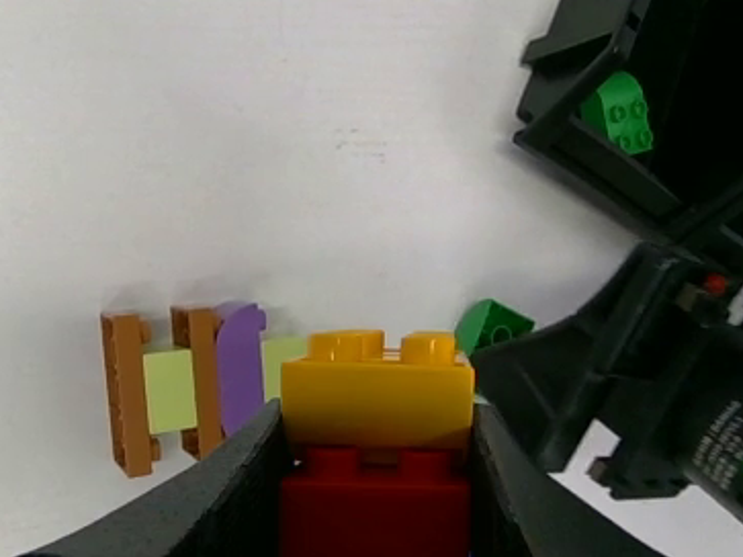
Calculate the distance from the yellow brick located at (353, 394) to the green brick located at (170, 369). 20.5 centimeters
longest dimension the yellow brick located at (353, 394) 3.1 centimeters
